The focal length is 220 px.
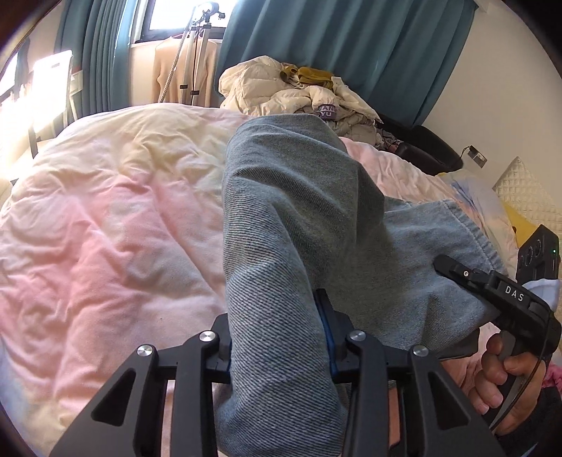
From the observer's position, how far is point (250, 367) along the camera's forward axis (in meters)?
0.065

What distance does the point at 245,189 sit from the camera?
0.114 meters

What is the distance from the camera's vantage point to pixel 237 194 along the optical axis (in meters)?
0.112

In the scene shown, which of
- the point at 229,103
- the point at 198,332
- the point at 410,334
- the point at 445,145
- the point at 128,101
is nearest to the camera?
the point at 410,334

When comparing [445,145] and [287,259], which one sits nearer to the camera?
[287,259]

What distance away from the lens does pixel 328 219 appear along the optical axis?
12.7 centimetres

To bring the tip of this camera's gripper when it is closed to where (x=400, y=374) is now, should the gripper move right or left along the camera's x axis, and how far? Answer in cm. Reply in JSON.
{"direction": "right", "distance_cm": 4.7}

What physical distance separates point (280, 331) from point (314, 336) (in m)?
0.014

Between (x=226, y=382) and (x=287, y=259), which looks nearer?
(x=226, y=382)

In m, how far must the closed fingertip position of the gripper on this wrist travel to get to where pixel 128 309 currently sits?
0.144

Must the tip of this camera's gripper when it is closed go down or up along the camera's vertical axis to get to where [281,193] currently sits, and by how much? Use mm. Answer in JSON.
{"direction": "up", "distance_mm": 61}

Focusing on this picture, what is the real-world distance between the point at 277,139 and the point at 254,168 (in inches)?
1.42

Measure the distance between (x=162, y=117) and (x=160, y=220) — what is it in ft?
0.833

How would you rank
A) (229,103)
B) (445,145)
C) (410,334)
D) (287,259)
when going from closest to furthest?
(287,259) < (410,334) < (229,103) < (445,145)

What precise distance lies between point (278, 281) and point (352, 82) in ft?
5.482

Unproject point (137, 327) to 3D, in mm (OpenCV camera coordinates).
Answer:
(-128, 78, 150)

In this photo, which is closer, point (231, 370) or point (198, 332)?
point (231, 370)

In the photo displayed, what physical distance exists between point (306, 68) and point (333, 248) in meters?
1.153

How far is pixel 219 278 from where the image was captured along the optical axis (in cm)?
22.6

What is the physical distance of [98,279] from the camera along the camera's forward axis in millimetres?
151

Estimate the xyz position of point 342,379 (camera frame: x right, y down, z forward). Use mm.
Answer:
(23, 52, 65)

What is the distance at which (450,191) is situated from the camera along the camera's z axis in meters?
0.694

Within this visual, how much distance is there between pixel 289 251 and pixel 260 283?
2.1 centimetres

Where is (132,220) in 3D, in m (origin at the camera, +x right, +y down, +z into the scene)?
(-0.171, -0.022, 0.207)

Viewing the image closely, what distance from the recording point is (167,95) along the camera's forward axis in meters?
0.980

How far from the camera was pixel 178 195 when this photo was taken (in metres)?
0.267

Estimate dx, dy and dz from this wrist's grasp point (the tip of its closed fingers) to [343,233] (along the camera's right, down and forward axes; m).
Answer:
(0.040, -0.039, 0.000)
